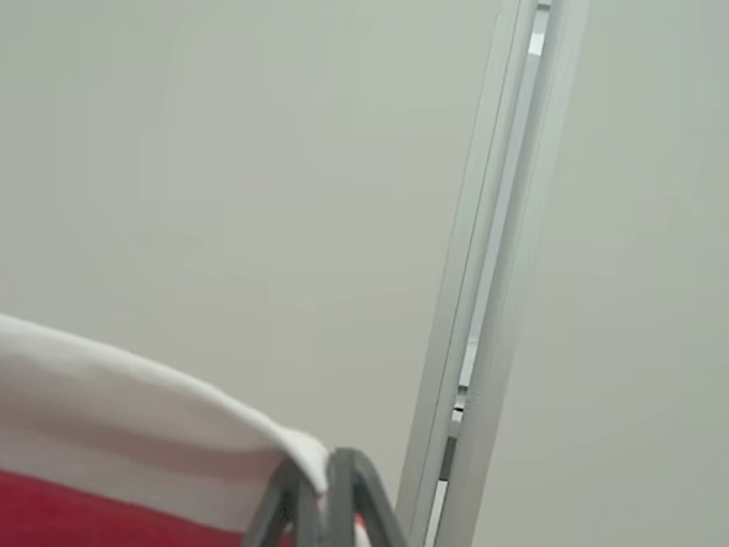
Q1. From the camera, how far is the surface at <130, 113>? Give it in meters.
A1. Approx. 0.771 meters

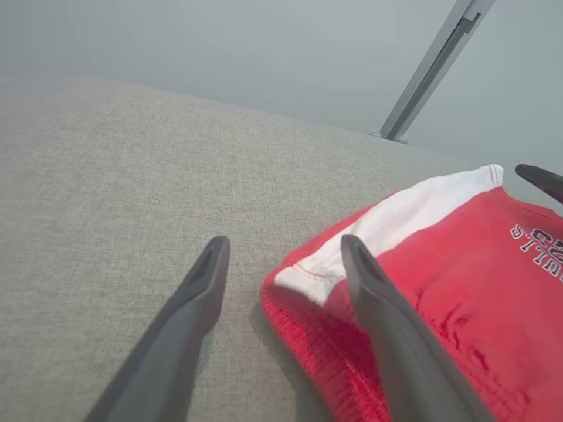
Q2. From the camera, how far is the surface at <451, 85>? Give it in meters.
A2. Approx. 0.613 meters

